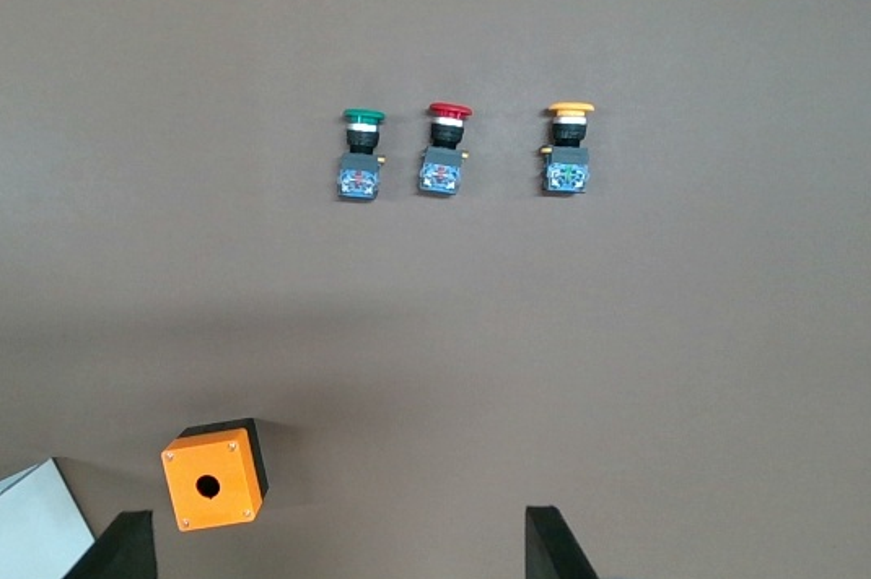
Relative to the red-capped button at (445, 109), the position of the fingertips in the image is lower.
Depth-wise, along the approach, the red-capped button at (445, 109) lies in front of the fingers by 41 cm.
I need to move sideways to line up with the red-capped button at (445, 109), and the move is 7 cm right.
